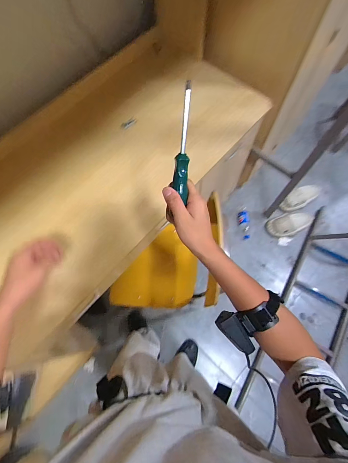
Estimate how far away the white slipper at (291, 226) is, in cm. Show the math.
Opposite edges: (264, 226), (312, 219)
Physical size across the view ~ 28.8 cm
Size in the image = sqrt((312 - 264)**2 + (226 - 219)**2) = 49 px
Focal length ~ 250 px
Distance = focal length * physical size / size in the image = 250 * 28.8 / 49 = 146.9 cm
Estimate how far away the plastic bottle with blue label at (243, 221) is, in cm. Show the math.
Opposite edges: (243, 208), (243, 239)
Physical size across the view ~ 19.5 cm
Size in the image = 239 - 208 = 31 px
Distance = focal length * physical size / size in the image = 250 * 19.5 / 31 = 157.3 cm
